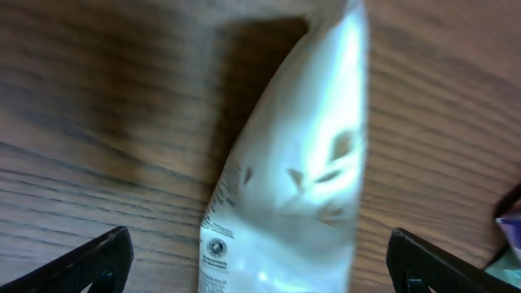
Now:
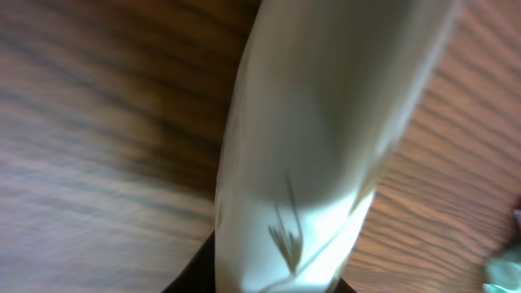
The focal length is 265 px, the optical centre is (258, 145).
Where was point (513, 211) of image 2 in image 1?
[493, 219]
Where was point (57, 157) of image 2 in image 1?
[100, 205]
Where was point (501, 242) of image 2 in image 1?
[491, 250]
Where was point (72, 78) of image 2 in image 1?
[111, 151]
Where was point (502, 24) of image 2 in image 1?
[426, 72]
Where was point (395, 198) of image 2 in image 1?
[371, 216]
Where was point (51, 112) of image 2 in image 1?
[97, 175]
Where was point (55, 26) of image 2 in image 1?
[102, 120]
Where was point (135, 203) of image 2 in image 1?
[155, 235]
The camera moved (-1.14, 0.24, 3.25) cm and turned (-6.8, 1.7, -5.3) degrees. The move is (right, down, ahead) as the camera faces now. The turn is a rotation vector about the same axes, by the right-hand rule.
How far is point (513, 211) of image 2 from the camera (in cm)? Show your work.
In image 1: (493, 219)
Lens distortion: small
Corrected for the turn = (493, 219) rotated by (6.8, -1.7, 5.3) degrees = (467, 204)
Parallax in x = 467 - 513 = -46 px
Pixels from centre = 467 - 258 = 209 px
Depth = (focal length · move right - pixels from centre · move ahead) / parallax = (265 · (-1.14) - 209 · 3.25) / (-46) = (-302.1 - 679.25) / (-46) = -981.35 / (-46) = 21.3 cm
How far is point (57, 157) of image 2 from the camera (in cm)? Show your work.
In image 1: (100, 205)
Lens distortion: small
Corrected for the turn = (100, 205) rotated by (6.8, -1.7, 5.3) degrees = (88, 158)
Parallax in x = 88 - 57 = 31 px
Pixels from centre = 88 - 258 = -170 px
Depth = (focal length · move right - pixels from centre · move ahead) / parallax = (265 · (-1.14) - (-170) · 3.25) / 31 = (-302.1 - (-552.5)) / 31 = 250.4 / 31 = 8.1 cm
